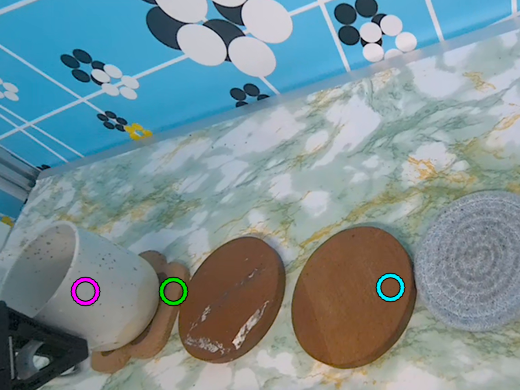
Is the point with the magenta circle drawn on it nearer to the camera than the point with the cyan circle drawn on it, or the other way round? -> the point with the cyan circle drawn on it
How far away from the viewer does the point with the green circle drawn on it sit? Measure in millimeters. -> 506 mm
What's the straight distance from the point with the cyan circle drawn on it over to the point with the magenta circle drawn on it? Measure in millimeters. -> 258 mm
